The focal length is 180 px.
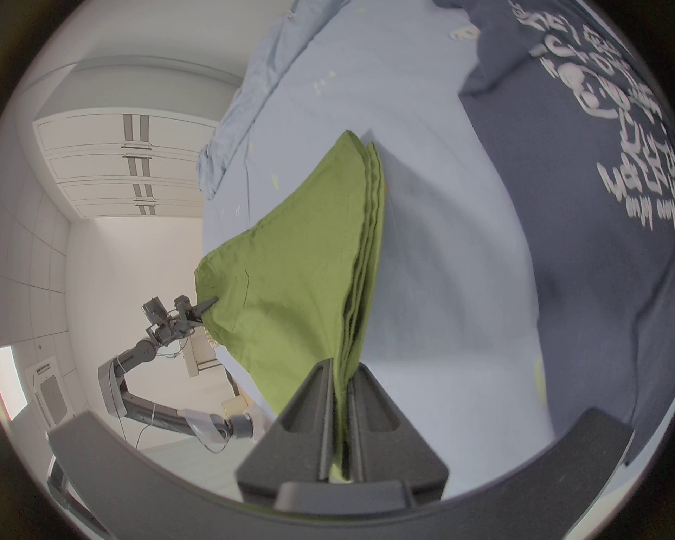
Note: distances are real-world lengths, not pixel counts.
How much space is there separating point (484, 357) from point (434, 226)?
4.42 inches

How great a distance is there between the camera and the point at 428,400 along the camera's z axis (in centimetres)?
13.9

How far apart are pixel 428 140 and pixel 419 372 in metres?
0.211

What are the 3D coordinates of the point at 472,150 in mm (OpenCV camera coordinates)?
(108, -96, 107)

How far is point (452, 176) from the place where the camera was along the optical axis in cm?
12.2

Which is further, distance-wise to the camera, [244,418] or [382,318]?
[244,418]

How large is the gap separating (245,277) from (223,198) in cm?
50.1

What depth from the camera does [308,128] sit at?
245mm

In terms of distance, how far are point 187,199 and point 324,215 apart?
7.087 feet

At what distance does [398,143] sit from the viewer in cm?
15.2

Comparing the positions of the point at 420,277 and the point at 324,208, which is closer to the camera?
the point at 420,277

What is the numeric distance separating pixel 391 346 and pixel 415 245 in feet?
0.324

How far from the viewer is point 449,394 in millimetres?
126

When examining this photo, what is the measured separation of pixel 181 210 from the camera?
5.444 ft

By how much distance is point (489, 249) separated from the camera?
0.108 meters

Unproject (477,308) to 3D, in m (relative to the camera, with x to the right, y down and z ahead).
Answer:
(0.106, 0.029, 0.114)

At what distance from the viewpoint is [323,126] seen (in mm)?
223

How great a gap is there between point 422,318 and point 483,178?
0.409ft

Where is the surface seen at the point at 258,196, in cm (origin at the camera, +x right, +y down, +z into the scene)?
(-17.7, -16.6, 37.5)

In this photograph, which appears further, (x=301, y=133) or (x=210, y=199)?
(x=210, y=199)

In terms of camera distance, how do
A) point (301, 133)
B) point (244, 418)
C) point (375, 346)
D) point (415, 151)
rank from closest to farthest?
point (415, 151)
point (375, 346)
point (301, 133)
point (244, 418)

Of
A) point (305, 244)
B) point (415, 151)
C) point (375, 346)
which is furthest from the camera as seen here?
point (305, 244)

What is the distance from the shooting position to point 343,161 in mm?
174
